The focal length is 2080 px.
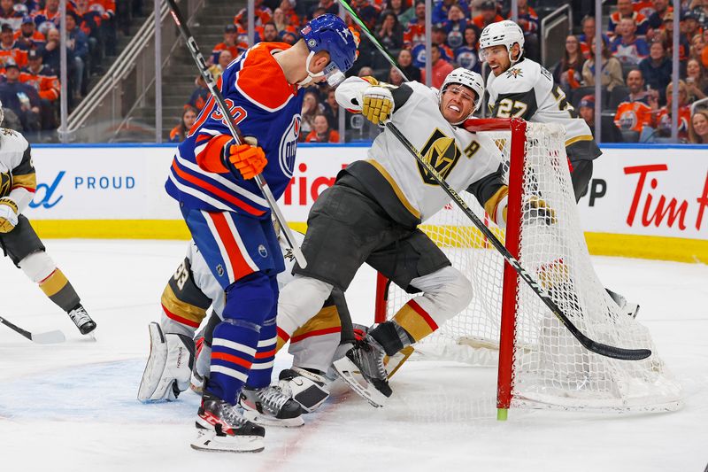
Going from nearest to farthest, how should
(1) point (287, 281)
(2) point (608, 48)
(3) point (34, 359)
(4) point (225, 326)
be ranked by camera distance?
1. (4) point (225, 326)
2. (1) point (287, 281)
3. (3) point (34, 359)
4. (2) point (608, 48)

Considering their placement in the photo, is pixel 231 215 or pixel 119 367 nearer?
pixel 231 215

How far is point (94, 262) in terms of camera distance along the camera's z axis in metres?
13.2

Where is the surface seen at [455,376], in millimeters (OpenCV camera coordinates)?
(351, 487, 7199)

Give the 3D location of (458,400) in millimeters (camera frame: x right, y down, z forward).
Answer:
(329, 516, 6512)

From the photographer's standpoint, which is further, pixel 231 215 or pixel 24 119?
pixel 24 119

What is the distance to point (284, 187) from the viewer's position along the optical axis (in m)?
5.70

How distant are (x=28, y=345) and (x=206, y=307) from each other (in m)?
2.14

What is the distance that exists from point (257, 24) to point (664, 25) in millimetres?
3861

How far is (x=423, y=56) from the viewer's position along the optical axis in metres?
15.8

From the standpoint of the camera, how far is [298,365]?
20.5 ft

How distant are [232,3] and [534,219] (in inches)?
453

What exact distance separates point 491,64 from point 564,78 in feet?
22.6

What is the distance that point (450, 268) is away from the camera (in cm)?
666

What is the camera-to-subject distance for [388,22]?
16375 mm

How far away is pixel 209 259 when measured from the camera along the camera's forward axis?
5.41 m

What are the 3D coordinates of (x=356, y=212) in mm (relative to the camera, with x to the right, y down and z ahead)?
(7, -74, 6461)

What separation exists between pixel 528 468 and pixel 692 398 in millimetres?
1600

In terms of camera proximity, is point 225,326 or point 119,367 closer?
point 225,326

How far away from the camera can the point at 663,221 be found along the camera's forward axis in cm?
1330

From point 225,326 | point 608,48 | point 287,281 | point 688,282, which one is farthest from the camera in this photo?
point 608,48

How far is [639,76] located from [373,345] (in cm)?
848

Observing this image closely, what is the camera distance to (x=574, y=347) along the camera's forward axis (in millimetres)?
6379
